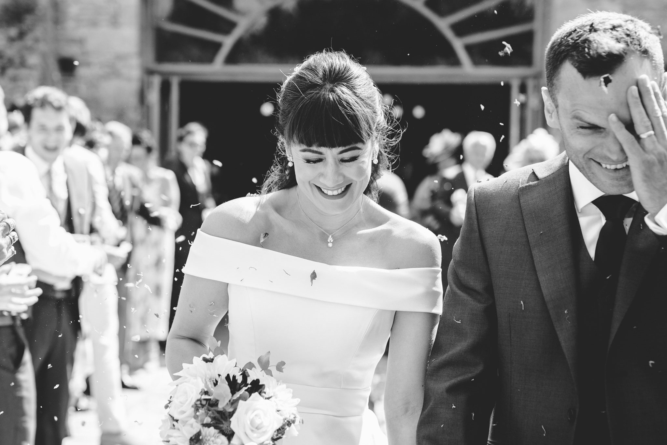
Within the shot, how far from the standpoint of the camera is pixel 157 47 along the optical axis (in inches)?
372

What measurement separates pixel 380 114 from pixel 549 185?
76 centimetres

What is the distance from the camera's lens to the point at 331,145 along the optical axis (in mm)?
2605

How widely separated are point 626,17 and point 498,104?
779 cm

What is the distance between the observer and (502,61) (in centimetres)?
918

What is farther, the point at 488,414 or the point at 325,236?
the point at 325,236

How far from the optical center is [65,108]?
4777 mm

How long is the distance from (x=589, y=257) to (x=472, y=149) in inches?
174

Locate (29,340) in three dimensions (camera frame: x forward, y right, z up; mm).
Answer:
(4141, -1686, -656)

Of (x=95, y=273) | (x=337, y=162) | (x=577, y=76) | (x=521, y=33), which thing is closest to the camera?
(x=577, y=76)

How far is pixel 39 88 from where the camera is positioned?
4.98 meters

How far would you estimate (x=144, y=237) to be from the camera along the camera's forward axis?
23.9 feet

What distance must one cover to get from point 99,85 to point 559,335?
8.07 meters

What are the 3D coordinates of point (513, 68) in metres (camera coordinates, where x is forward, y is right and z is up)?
(9.22, 2.23, 1.90)

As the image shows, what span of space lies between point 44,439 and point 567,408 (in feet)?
10.6

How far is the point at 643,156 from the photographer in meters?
1.99

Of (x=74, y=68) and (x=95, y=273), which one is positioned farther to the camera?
(x=74, y=68)

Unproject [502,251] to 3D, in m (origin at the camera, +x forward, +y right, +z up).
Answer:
(2.31, 0.52, -0.09)

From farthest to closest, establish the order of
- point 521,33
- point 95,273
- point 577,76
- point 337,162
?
point 521,33 → point 95,273 → point 337,162 → point 577,76

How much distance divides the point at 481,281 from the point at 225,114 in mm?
8064

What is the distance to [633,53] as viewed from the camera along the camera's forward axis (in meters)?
2.04

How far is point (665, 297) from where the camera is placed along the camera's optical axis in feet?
6.93

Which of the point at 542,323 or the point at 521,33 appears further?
the point at 521,33
